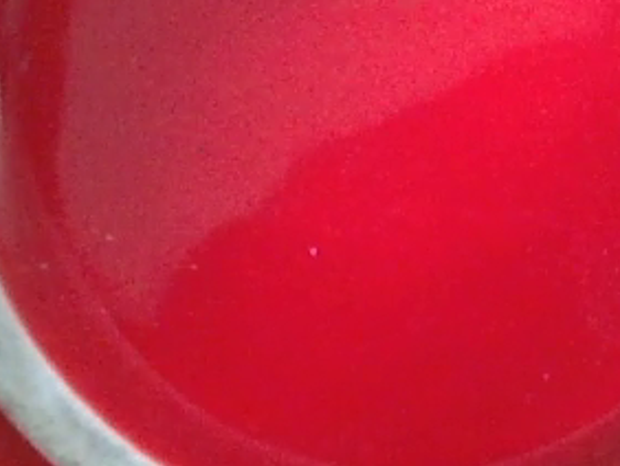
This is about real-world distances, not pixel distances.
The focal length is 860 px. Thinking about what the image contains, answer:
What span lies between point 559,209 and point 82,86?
0.04 m

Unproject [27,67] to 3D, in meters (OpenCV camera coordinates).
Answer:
(-0.020, -0.011, 0.063)

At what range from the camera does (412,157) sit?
0.06 meters

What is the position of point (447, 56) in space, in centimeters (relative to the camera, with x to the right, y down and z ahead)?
(1.0, -1.3, 6.3)

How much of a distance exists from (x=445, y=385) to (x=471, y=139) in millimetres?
18

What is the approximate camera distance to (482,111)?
6.3cm

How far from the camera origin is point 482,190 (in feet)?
0.20

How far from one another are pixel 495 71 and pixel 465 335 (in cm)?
1.9

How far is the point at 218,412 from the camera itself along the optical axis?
2.36 inches

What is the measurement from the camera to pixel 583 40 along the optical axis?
6.3 centimetres

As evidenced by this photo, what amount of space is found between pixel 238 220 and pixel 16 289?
16 mm

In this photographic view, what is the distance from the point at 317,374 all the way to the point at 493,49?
27 millimetres

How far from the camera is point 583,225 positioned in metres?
0.06

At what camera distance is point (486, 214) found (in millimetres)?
62

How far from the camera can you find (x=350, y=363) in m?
0.06

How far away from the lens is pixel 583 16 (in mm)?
63

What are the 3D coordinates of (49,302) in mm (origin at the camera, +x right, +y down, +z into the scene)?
(-18, 5, 60)
